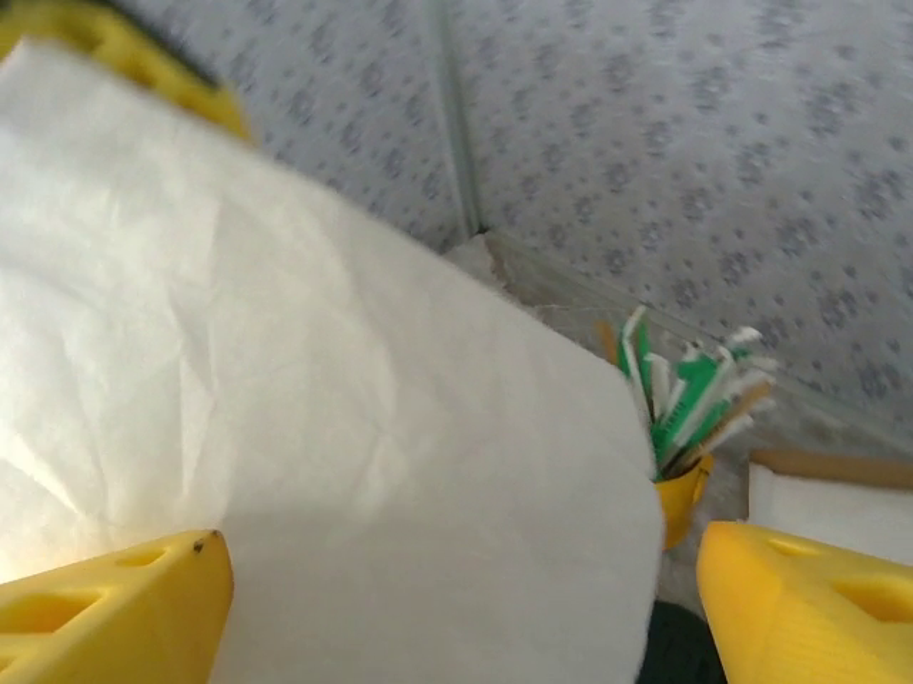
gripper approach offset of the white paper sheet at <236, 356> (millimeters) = 23
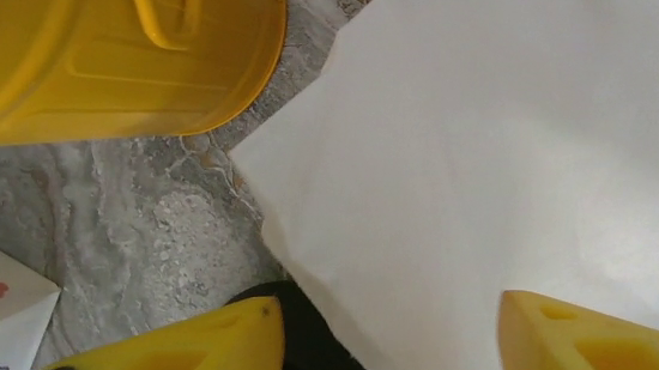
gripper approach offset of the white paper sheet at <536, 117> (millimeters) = 64
